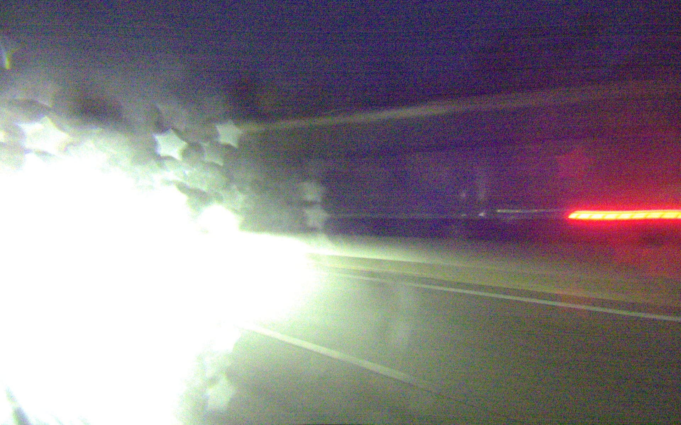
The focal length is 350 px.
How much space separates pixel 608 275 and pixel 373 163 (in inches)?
909

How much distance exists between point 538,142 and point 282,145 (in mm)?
16475

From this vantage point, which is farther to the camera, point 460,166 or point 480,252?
point 460,166

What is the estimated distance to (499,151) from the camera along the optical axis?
886 inches

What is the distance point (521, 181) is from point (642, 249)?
56.3 feet

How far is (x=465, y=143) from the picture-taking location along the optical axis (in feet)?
78.2

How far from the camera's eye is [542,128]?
19.9 metres

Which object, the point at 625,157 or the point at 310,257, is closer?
the point at 310,257

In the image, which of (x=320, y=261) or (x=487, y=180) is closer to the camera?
(x=320, y=261)

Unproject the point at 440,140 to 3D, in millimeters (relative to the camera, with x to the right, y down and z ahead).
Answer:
(6316, -4113, 21204)

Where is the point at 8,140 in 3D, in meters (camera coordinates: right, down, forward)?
(-26.49, -5.57, 28.67)

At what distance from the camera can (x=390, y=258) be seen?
29.7 feet

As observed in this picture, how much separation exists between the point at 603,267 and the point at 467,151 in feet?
61.0

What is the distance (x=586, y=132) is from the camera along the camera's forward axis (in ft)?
67.6

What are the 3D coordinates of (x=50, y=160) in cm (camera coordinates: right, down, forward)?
(-2258, -387, 2801)

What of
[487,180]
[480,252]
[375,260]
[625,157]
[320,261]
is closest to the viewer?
[480,252]

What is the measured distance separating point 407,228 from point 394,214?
50.1 inches

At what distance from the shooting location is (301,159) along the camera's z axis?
3012 centimetres

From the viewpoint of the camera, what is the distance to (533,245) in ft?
23.0

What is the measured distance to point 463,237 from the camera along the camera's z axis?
8429 mm

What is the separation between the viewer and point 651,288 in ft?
19.1

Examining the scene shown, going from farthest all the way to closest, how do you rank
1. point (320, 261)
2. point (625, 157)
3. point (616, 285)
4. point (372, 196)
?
point (372, 196) → point (625, 157) → point (320, 261) → point (616, 285)

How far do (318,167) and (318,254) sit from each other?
74.6 feet
